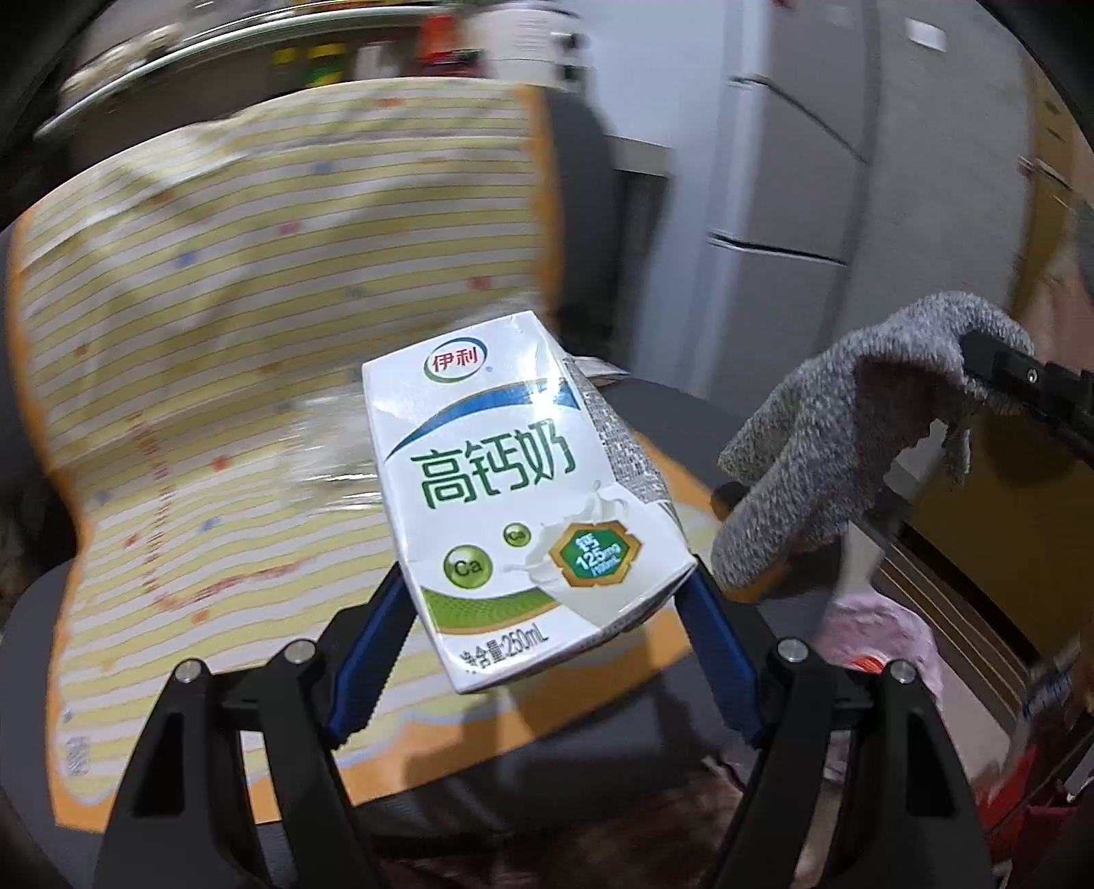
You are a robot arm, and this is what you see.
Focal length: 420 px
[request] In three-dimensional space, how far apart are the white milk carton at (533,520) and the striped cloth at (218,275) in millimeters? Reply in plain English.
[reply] I'd say 344 mm.
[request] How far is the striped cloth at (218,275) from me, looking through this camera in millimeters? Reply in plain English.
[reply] Looks like 243 mm.
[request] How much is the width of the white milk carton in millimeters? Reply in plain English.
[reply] 71 mm or so.
